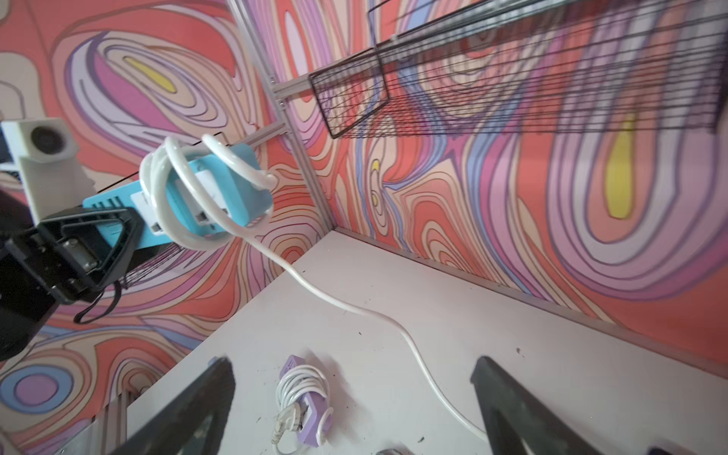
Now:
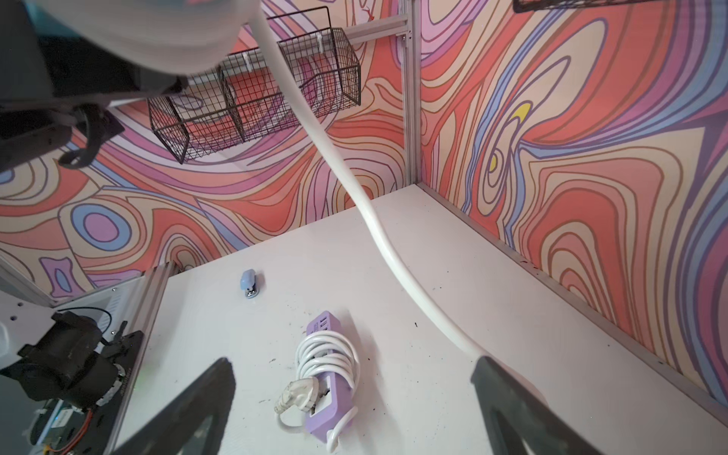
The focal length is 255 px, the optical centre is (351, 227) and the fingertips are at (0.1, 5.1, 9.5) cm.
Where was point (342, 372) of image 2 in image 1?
[314, 389]
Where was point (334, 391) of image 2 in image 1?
[312, 404]
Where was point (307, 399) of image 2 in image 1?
[294, 418]
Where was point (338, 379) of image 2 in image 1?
[313, 395]
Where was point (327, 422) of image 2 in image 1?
[313, 426]
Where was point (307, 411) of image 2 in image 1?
[297, 430]
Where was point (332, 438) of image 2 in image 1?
[319, 434]
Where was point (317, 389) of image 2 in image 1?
[299, 409]
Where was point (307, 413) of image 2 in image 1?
[297, 431]
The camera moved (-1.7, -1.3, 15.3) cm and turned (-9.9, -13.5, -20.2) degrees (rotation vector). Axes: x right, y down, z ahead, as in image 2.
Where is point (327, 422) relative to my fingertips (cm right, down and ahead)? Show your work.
Match in image 1: (313, 426)
Lens distortion: small
With the camera's turn undone = (313, 426) rotated by (9.9, 13.5, 20.2) degrees = (323, 347)
Shift in y = 347 − 422 = -75 px
Pixels from centre = 347 − 227 = 120 px
Depth = (focal length × move down − pixels from centre × move ahead) / shift = (255 × (-1.3) − 120 × 15.3) / (-75) = (-331.5 − 1836) / (-75) = -2167.5 / (-75) = 28.9 cm
Right of the camera ≈ -2.7 cm
Down from the camera ≈ 20.7 cm
From the fingertips = (right, down, depth) − fingertips = (-2.7, 20.7, 28.9) − (0.1, 5.1, 9.5) = (-2.8, 15.6, 19.4) cm
Between the fingers? no
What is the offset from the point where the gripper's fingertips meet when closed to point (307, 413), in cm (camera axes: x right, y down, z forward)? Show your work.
Match in image 1: (297, 431)
Lens distortion: small
With the camera's turn undone = (297, 431) rotated by (9.9, 13.5, 20.2) degrees = (309, 344)
Shift in y = 344 − 413 = -69 px
Pixels from centre = 344 − 227 = 117 px
Depth = (focal length × move down − pixels from centre × move ahead) / shift = (255 × (-1.3) − 117 × 15.3) / (-69) = (-331.5 − 1790.1) / (-69) = -2121.6 / (-69) = 30.7 cm
Right of the camera ≈ -5.3 cm
Down from the camera ≈ 21.0 cm
From the fingertips = (right, down, depth) − fingertips = (-5.3, 21.0, 30.7) − (0.1, 5.1, 9.5) = (-5.4, 15.9, 21.2) cm
Between the fingers? no
